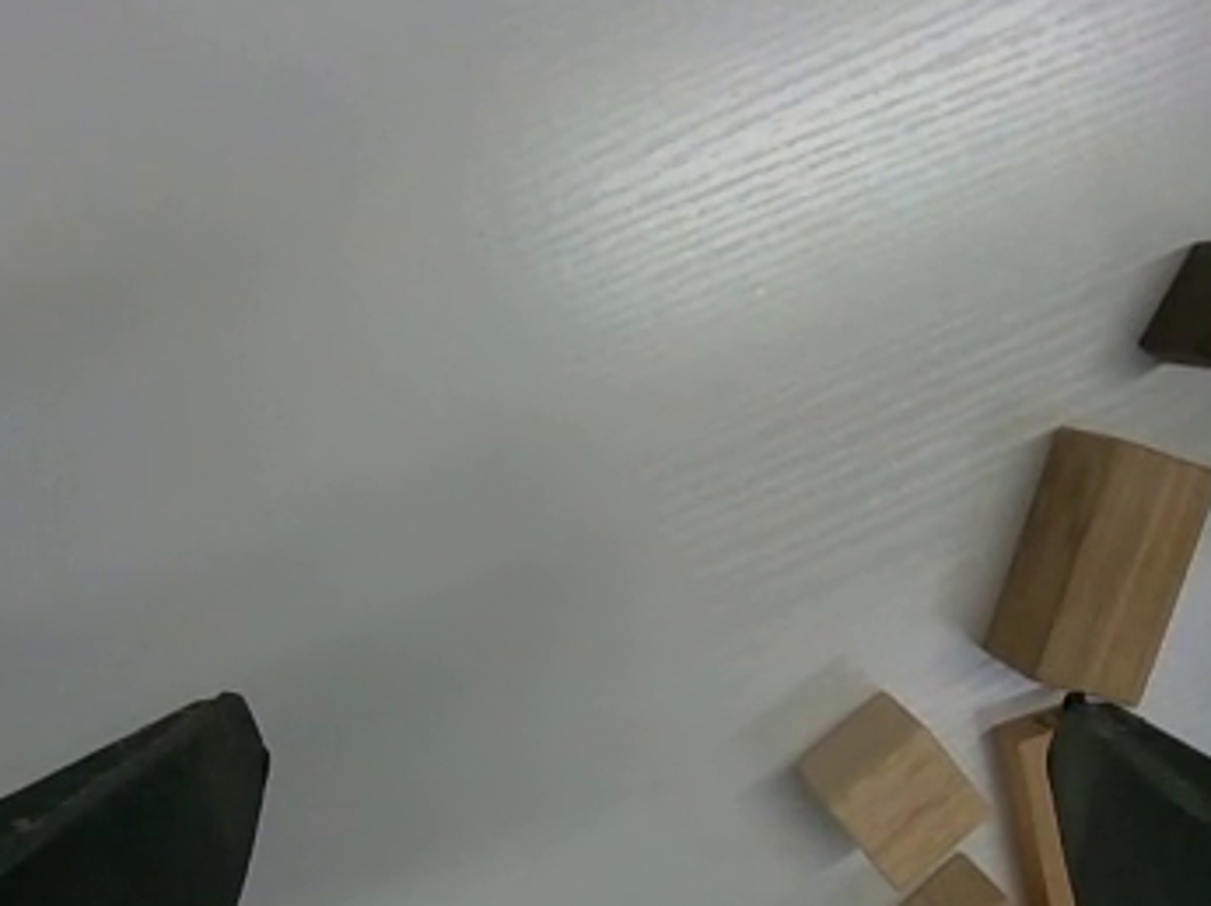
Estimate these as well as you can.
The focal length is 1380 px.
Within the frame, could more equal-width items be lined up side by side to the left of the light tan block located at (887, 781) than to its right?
Yes.

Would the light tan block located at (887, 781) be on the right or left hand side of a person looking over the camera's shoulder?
Right.

